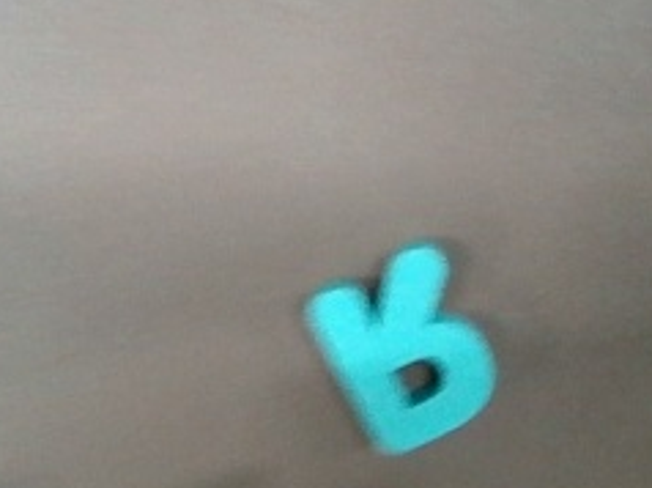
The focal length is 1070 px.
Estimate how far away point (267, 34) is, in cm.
18.8
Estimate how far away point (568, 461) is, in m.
0.202
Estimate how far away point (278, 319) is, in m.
0.198
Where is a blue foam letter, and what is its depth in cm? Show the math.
Location: (368, 344)
Edge pixels: (378, 296), (445, 431)
Apparent span = sqrt((445 - 378)**2 + (431 - 296)**2) = 151 px
Real span ~ 2.8 cm
Depth = focal length * real span / apparent span = 1070 * 2.8 / 151 = 19.8 cm
